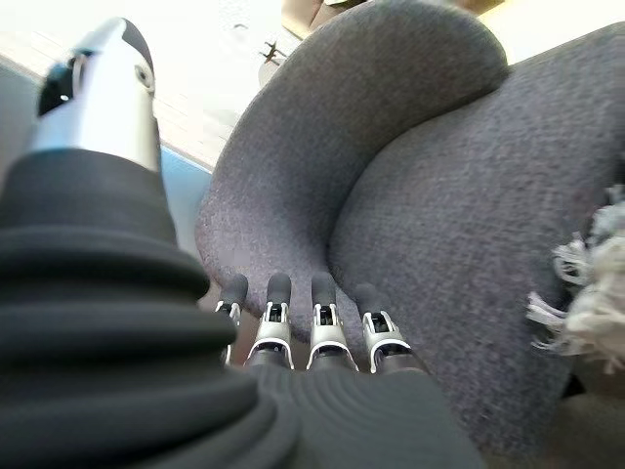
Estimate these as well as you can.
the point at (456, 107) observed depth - 64.5 centimetres
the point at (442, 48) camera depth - 57.6 centimetres
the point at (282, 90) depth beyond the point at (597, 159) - 46.9 centimetres
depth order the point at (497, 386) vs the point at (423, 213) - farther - The point at (423, 213)
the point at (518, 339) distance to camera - 35.6 centimetres
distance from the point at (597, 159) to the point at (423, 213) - 22.9 centimetres
